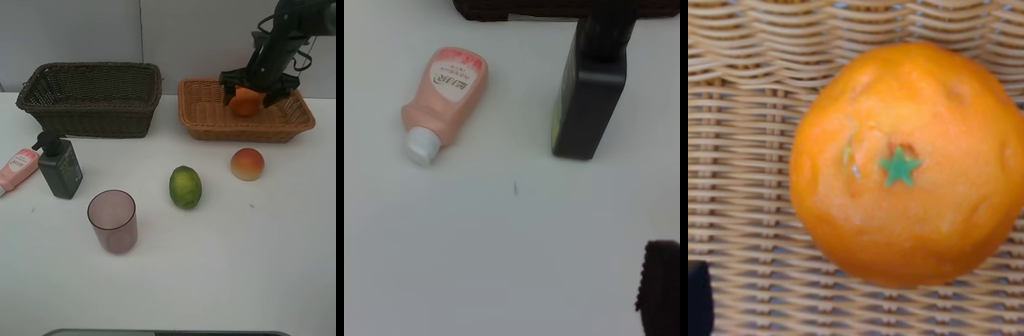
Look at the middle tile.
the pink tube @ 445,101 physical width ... 4.9 cm
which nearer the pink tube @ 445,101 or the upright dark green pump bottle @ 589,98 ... the upright dark green pump bottle
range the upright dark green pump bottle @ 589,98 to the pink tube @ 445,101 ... 12.2 cm
